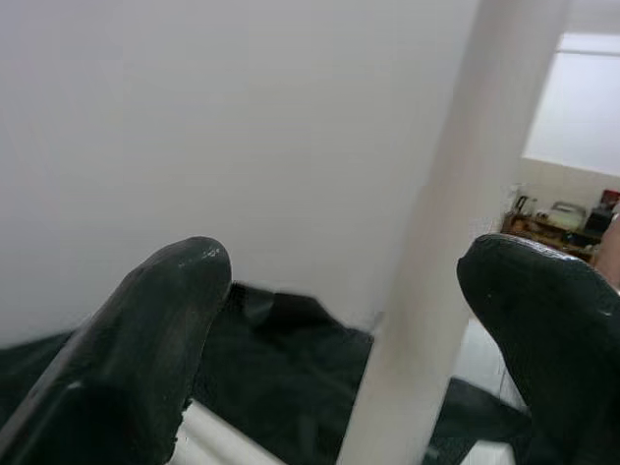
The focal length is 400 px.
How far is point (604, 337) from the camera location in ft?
0.20

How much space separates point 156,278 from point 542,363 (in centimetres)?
7.0

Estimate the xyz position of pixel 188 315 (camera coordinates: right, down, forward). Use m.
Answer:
(-0.023, 0.015, 0.074)

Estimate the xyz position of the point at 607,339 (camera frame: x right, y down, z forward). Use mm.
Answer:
(46, 16, 60)

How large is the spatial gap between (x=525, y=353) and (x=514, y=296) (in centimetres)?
1.1

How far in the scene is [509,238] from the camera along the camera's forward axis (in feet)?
0.29

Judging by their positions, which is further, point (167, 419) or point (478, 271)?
point (478, 271)

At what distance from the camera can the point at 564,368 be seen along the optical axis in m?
0.06

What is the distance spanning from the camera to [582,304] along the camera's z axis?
0.216 ft

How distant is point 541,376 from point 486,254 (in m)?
0.03

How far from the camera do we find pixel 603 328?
61 millimetres

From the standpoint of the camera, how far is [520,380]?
7.5cm

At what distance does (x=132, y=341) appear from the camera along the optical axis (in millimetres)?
61

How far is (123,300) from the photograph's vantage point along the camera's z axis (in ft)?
0.22
